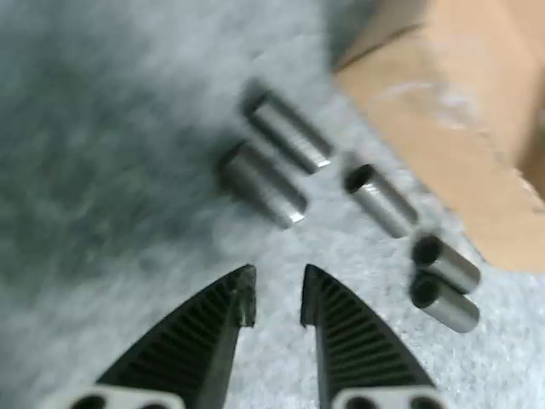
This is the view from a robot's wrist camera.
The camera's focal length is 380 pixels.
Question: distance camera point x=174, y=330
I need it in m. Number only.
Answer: 0.095

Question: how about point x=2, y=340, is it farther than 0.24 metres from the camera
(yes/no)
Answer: No.

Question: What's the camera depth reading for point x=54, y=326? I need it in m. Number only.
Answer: 0.114

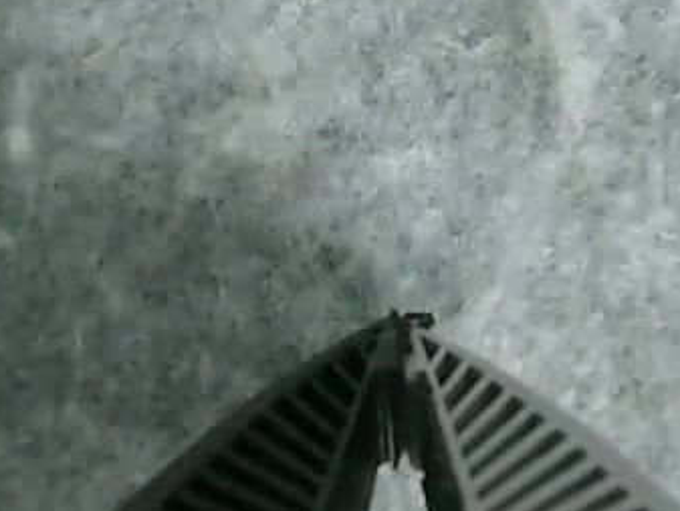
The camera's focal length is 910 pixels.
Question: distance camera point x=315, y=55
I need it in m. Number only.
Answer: 0.142

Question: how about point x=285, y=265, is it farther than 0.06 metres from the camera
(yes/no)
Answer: Yes.

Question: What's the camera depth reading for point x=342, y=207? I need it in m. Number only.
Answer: 0.141

